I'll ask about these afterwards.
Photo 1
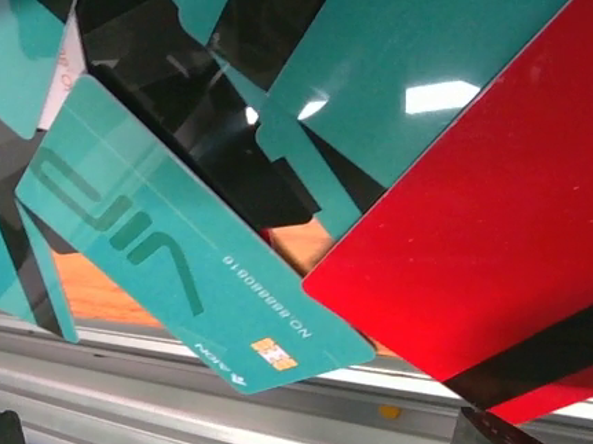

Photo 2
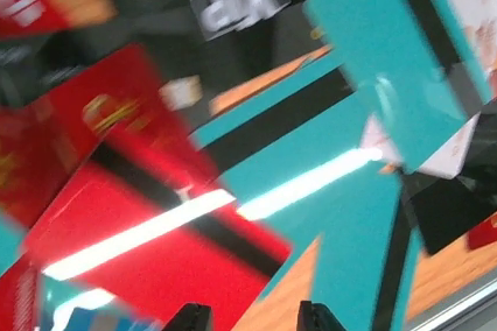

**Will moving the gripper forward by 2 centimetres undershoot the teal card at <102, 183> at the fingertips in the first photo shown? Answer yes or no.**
Yes.

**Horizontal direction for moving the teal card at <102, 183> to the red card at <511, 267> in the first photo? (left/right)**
right

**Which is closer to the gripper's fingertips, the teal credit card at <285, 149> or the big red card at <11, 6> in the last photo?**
teal credit card

